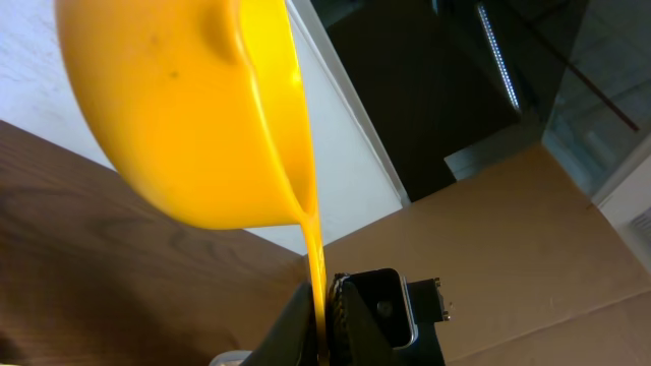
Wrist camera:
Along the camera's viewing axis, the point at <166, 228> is 555 mm out.
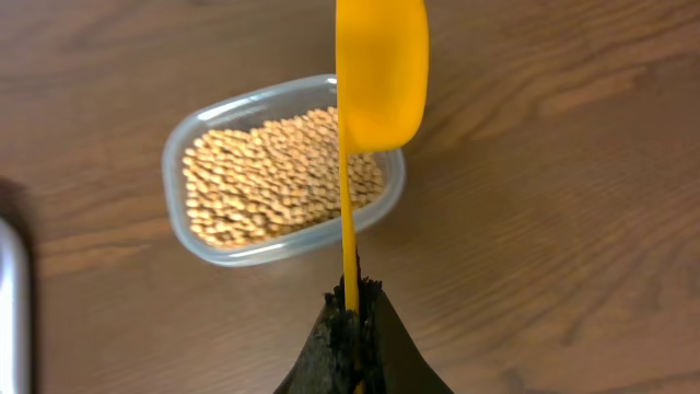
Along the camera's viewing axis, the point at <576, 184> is 307 mm out.
